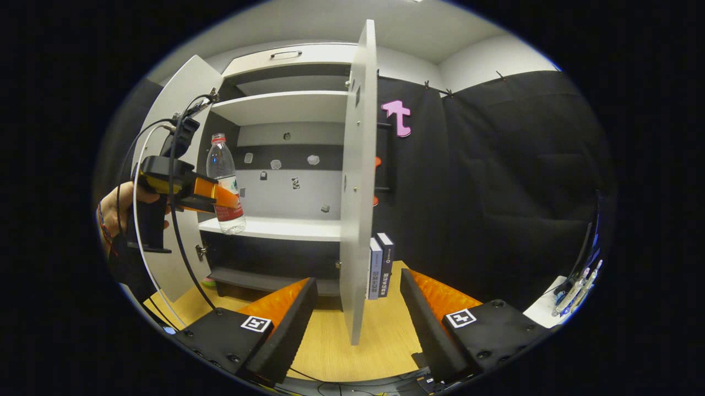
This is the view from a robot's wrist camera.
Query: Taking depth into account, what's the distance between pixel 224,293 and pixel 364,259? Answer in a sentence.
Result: The straight-line distance between pixel 224,293 and pixel 364,259 is 68.2 centimeters.
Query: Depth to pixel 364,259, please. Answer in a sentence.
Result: The z-distance from the camera to pixel 364,259 is 20.7 centimeters.
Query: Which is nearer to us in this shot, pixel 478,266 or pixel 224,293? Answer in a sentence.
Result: Weighing pixel 478,266 against pixel 224,293 for camera distance, the nearer is pixel 224,293.
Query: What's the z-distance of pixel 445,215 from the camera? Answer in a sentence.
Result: The camera is separated from pixel 445,215 by 100.2 centimeters.
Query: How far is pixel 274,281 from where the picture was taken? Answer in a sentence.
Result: The range from the camera to pixel 274,281 is 50.4 centimeters.
